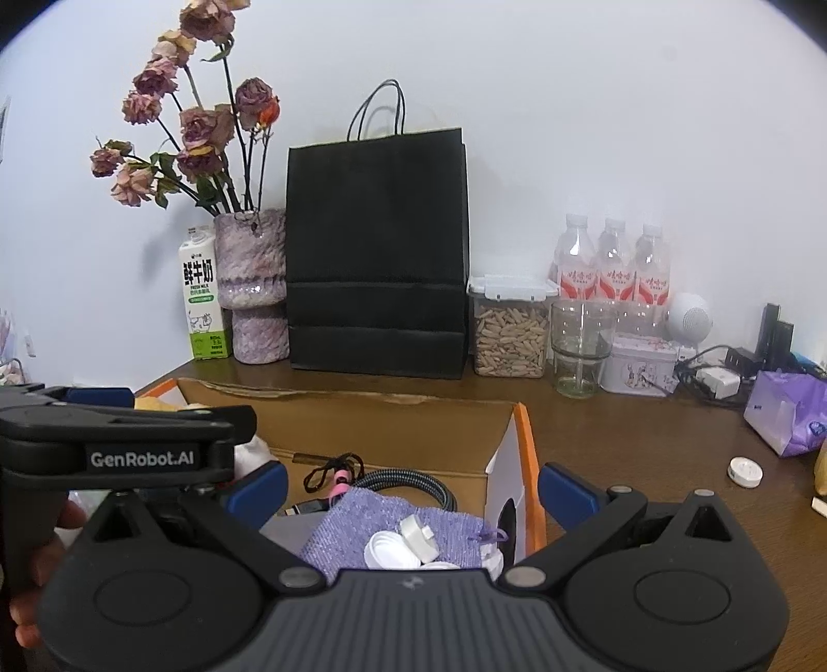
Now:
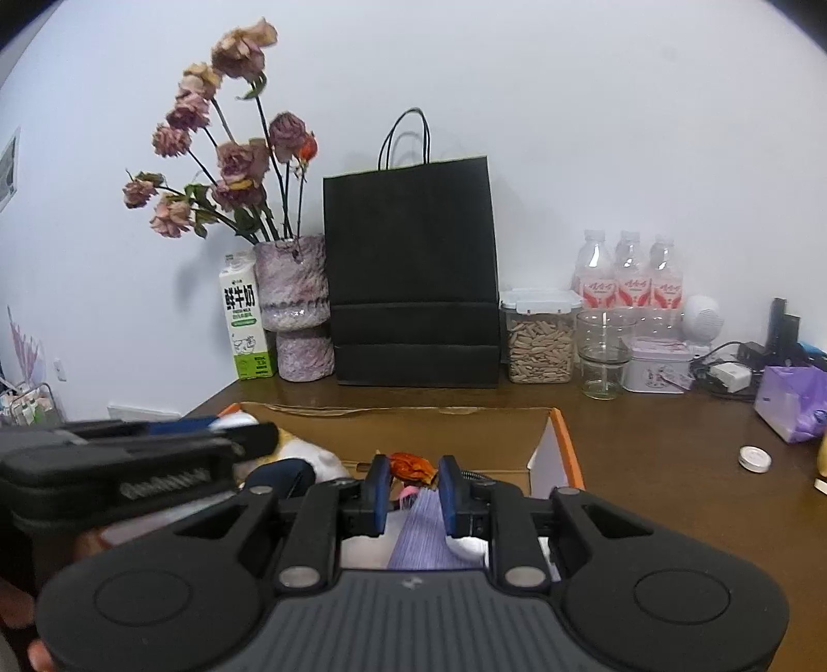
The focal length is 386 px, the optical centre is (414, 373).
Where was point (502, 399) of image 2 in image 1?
[465, 392]
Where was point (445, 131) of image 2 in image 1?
[422, 105]
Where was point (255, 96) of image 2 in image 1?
[222, 58]
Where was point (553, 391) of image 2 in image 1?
[522, 386]
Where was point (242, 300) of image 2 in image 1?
[200, 275]
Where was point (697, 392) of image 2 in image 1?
[681, 396]
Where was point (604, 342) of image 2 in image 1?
[581, 336]
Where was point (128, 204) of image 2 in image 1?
[95, 173]
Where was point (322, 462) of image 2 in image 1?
[245, 448]
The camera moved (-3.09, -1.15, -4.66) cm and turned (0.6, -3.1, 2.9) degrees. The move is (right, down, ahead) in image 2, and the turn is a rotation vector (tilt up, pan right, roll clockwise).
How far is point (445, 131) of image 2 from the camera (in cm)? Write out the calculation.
Same point in image 1: (422, 105)
Lens distortion: too large to triangulate
Depth ≈ 54.5 cm
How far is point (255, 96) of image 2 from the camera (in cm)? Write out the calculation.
Same point in image 1: (222, 58)
Lens distortion: too large to triangulate
Depth ≈ 35.0 cm
